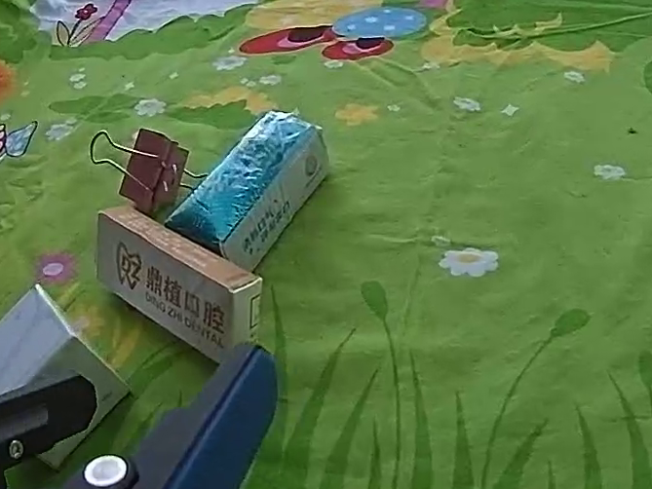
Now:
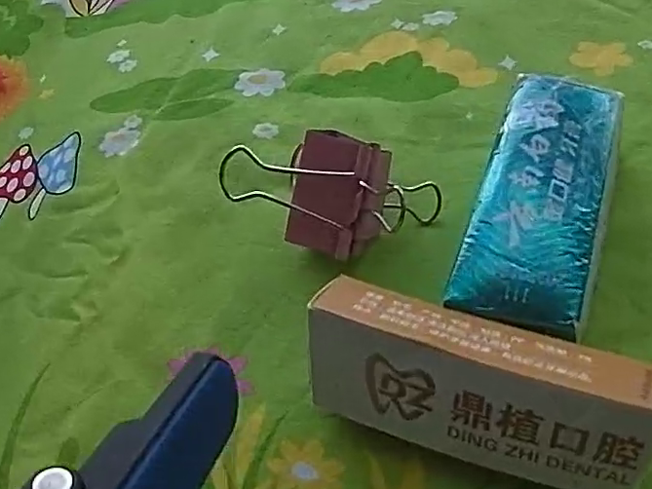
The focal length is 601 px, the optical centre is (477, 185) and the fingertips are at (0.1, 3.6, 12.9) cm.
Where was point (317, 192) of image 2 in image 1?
[140, 165]
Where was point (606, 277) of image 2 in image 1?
[285, 243]
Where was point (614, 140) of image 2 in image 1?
[302, 155]
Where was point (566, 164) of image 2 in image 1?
[258, 160]
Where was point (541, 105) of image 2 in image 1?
[265, 128]
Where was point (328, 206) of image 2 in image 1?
[144, 176]
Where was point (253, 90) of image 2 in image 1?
[144, 111]
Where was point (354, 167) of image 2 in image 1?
[161, 153]
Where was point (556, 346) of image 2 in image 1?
[203, 252]
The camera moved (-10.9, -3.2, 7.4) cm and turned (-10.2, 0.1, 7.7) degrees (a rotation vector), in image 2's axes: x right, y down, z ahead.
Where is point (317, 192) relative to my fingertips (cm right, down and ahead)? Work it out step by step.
Same point in image 1: (140, 165)
Lens distortion: too large to triangulate
Depth by eye ≈ 15.8 cm
Right of the camera = (x - centre x) * depth / focal length = (317 - 477) * 15.8 / 601 = -4.2 cm
Down from the camera = (y - centre y) * depth / focal length = (192 - 185) * 15.8 / 601 = 0.2 cm
Offset = (right, down, depth) - fingertips = (-4.2, 0.2, 15.8) - (0.1, 3.6, 12.9) = (-4.3, -3.4, 2.9) cm
Between the fingers? no
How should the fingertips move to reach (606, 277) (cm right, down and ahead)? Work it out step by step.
Same point in image 1: (285, 243)
Lens distortion: small
Without the rotation = (285, 243) rotated by (10.2, -0.1, -7.7) degrees = (287, 161)
Disparity in x = 287 - 606 = -319 px
Pixels from centre = 287 - 477 = -190 px
Depth = (focal length * move right - pixels from centre * move ahead) / disparity = (601 * (-10.9) - (-190) * 7.4) / (-319) = (-6550.9 - (-1406)) / (-319) = -5144.9 / (-319) = 16.1 cm
Right of the camera = (x - centre x) * depth / focal length = (606 - 477) * 16.1 / 601 = 3.5 cm
Down from the camera = (y - centre y) * depth / focal length = (277 - 185) * 16.1 / 601 = 2.5 cm
Offset = (right, down, depth) - fingertips = (3.5, 2.5, 16.1) - (0.1, 3.6, 12.9) = (3.4, -1.1, 3.2) cm
Between the fingers? no
